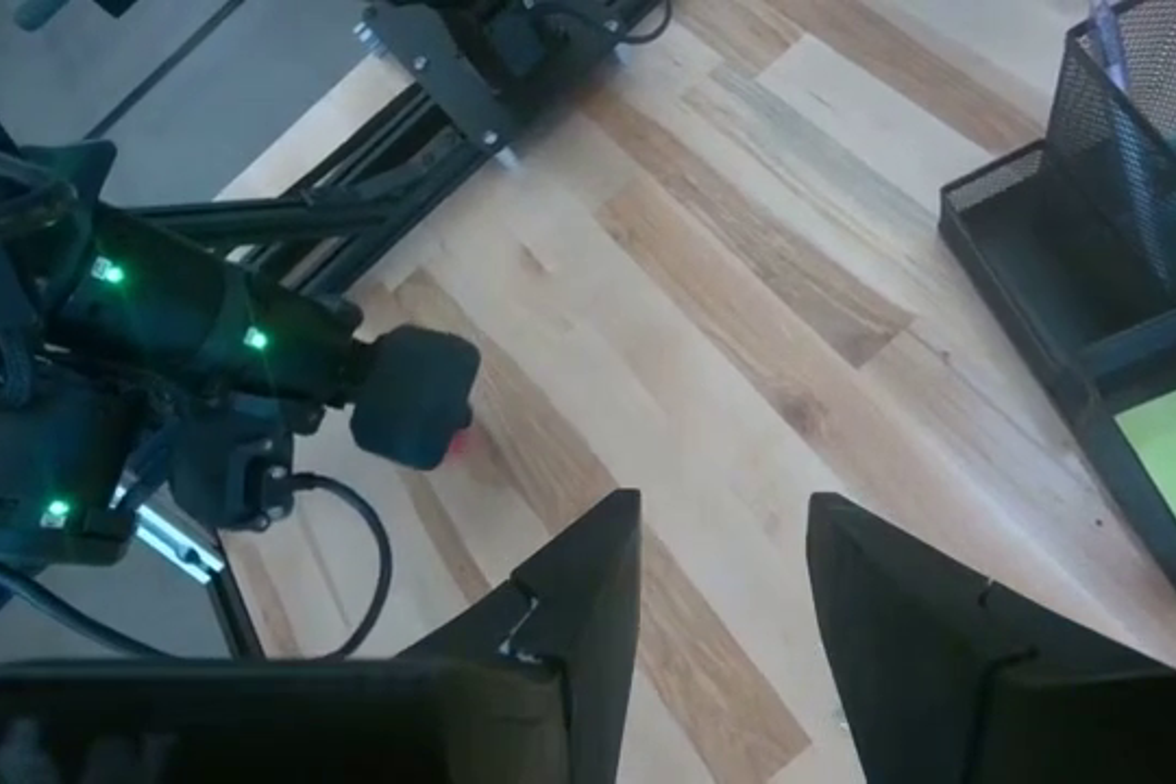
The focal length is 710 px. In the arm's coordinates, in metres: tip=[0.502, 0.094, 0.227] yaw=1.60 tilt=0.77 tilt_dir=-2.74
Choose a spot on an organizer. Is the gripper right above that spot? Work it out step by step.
Organizer: pixel (1133, 199)
Going straight down, the gripper lands at: (856, 605)
Gap right in the picture: about 0.126 m
Gap up in the picture: about 0.151 m
Picture right, in the arm's axes = (cos(yaw), sin(yaw)) = (cos(1.60), sin(1.60)) = (-0.029, 1.000)
Picture up, in the arm's axes = (-sin(yaw), cos(yaw)) = (-1.000, -0.029)
Move = gap right * picture right + gap up * picture up = 0.126 * (-0.029, 1.000) + 0.151 * (-1.000, -0.029) = (-0.155, 0.122) m
Target = tip + move = (0.502, 0.094) + (-0.155, 0.122) = (0.347, 0.216) m
Distance to move = sqrt((-0.155)^2 + 0.122^2) = 0.197 m
Lined up (within 0.02 m)? 0.197 >= 0.02, so no
